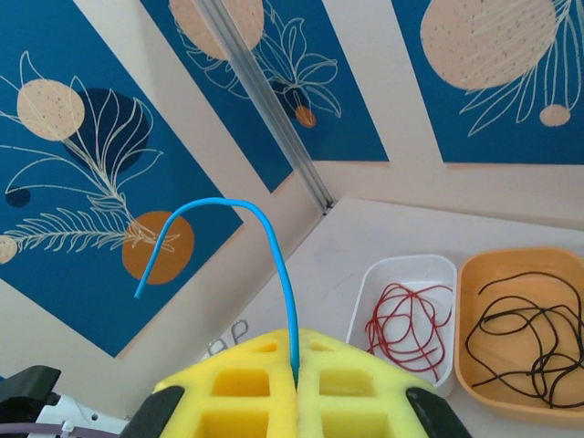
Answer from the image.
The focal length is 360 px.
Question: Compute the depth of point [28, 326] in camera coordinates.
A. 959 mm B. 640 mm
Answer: B. 640 mm

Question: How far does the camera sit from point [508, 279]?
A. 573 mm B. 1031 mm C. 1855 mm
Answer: A. 573 mm

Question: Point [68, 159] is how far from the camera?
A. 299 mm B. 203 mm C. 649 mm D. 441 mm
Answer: C. 649 mm

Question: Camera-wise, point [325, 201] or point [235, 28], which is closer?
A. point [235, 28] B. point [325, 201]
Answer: A. point [235, 28]

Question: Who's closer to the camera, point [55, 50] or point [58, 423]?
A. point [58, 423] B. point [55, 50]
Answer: A. point [58, 423]

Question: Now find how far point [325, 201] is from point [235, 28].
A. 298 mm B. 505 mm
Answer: B. 505 mm

